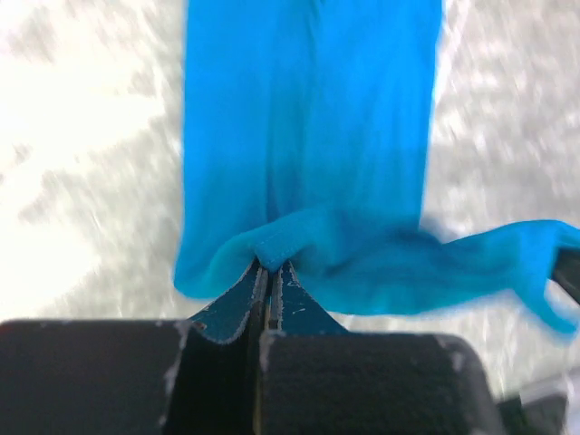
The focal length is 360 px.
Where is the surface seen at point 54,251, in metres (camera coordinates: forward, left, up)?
(0.218, 0.145, -0.020)

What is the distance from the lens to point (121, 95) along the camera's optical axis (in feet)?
0.714

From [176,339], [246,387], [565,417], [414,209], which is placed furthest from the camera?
[565,417]

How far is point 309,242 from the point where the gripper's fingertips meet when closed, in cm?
1.7

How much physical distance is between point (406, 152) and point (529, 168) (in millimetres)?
168

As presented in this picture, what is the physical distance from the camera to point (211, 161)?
0.238 meters

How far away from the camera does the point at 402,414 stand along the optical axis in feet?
0.095

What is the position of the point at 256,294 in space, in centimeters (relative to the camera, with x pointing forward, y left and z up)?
(9.9, 0.9, -2.1)

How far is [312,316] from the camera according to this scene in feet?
0.272

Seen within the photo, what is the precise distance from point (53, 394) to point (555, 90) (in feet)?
1.534

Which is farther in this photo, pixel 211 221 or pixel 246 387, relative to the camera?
pixel 211 221

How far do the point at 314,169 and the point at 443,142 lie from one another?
0.443 ft

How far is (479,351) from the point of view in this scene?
0.386 meters

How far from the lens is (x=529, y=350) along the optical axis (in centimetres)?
42.0

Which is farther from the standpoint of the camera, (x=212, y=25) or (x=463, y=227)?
(x=463, y=227)

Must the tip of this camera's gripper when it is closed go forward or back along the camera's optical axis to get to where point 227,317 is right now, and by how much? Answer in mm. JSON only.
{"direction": "back", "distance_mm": 68}

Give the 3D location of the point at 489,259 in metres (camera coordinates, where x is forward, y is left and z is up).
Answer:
(0.197, -0.113, -0.022)

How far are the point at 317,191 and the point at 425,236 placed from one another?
0.116 meters

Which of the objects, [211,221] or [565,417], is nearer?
[211,221]

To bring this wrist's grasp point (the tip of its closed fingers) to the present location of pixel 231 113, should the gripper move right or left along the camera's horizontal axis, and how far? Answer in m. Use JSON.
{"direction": "left", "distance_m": 0.032}

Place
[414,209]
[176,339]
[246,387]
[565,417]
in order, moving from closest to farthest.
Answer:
[176,339], [246,387], [414,209], [565,417]

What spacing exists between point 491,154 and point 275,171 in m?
0.227

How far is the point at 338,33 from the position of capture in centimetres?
25.8

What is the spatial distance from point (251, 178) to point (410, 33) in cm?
17.5

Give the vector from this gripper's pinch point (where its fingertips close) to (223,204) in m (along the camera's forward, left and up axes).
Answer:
(0.094, 0.039, 0.028)

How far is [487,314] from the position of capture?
0.380 m

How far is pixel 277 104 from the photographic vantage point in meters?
0.249
